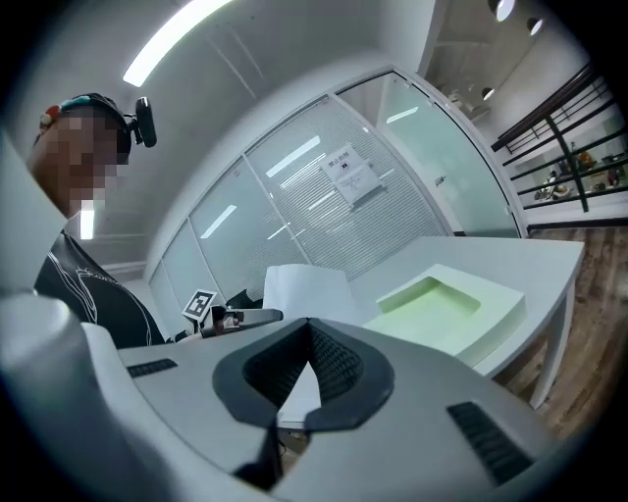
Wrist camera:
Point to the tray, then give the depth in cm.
(447, 306), 29.0 cm

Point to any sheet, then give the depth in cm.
(305, 284), 30.4 cm

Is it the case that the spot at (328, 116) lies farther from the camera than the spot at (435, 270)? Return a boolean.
true

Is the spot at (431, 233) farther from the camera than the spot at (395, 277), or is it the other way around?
the spot at (431, 233)

